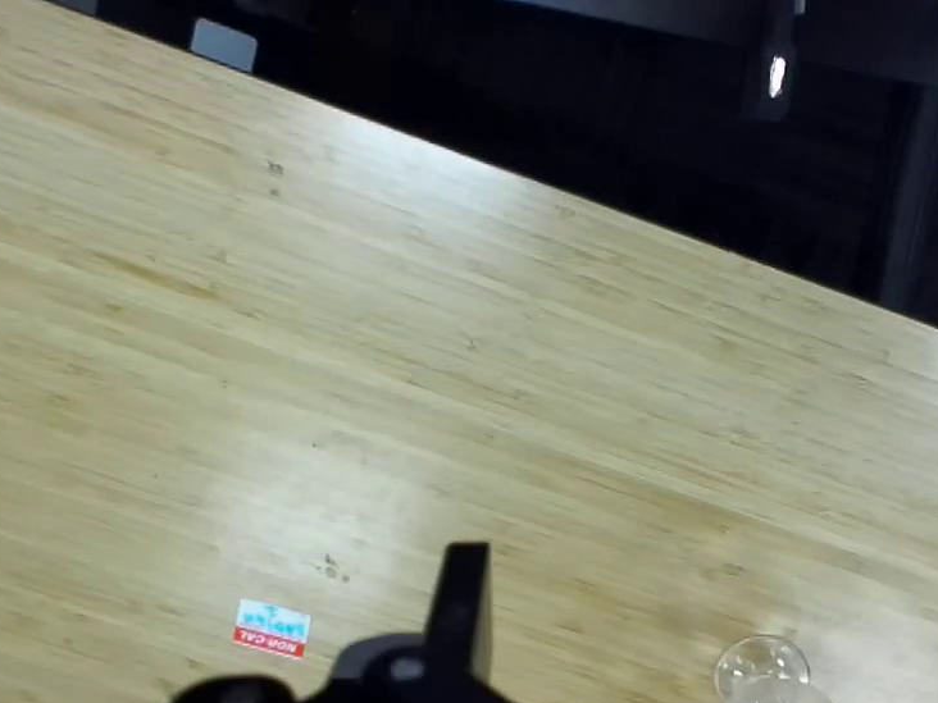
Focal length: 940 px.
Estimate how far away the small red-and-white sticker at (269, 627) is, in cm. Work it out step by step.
Physical size ≈ 5.1 cm
Edge pixels: (236, 620), (306, 636)
Apparent size = √((306 − 236)² + (636 − 620)²) = 72 px
Distance = focal length × physical size ÷ apparent size = 940 × 5.1 ÷ 72 = 66.6 cm
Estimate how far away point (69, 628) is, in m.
0.678
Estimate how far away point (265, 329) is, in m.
0.592
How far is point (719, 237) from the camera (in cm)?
132.4
